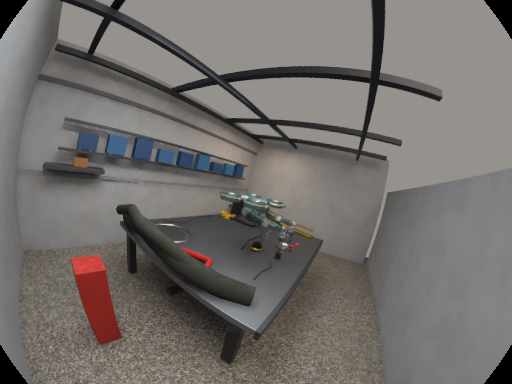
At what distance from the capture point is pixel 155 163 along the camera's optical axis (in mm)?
2800

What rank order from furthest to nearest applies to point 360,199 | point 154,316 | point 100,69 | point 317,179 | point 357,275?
point 317,179 > point 360,199 > point 357,275 > point 100,69 > point 154,316

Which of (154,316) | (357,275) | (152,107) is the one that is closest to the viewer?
(154,316)

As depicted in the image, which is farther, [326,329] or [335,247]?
[335,247]

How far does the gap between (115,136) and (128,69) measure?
42.04 inches

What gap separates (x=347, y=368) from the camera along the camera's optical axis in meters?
1.06

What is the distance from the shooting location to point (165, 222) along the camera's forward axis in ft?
7.77

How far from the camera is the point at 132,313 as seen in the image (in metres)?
1.31

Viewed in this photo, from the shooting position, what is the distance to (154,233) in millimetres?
1233

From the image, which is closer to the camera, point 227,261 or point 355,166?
point 227,261

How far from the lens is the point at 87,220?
77.99 inches

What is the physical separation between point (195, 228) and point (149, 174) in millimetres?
1477

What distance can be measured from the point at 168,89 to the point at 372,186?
5408 mm

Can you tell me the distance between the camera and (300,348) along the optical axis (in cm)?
142.1

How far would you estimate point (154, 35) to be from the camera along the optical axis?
3.536 ft

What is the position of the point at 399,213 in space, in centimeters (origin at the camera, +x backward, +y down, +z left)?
(-278.6, 43.2, -288.4)

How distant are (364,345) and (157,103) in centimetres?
494.8

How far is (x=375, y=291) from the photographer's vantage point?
2.62 metres

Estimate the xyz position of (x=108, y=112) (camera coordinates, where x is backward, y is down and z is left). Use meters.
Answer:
(-1.934, -1.239, 2.299)

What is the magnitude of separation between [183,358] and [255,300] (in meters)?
0.95

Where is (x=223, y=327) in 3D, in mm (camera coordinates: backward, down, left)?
(-1603, 1530, 367)

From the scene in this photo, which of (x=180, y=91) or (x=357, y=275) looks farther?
(x=357, y=275)

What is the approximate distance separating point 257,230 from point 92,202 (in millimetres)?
2938
